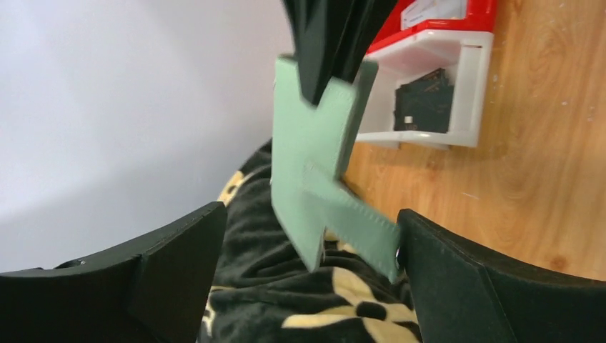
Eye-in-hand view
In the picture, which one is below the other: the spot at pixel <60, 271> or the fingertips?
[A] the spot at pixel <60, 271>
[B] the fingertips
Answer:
A
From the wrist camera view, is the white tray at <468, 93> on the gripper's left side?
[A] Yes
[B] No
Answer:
B
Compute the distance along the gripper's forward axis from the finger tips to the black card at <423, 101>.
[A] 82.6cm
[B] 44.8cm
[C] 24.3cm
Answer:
C
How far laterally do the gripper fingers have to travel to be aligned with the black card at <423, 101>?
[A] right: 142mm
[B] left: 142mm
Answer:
A
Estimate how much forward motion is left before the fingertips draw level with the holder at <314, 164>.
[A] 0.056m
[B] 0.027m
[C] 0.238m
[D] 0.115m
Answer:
B
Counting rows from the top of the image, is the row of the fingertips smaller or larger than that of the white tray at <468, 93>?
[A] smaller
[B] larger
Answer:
B
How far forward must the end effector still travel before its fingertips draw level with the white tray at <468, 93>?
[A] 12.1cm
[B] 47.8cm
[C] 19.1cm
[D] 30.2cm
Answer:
C
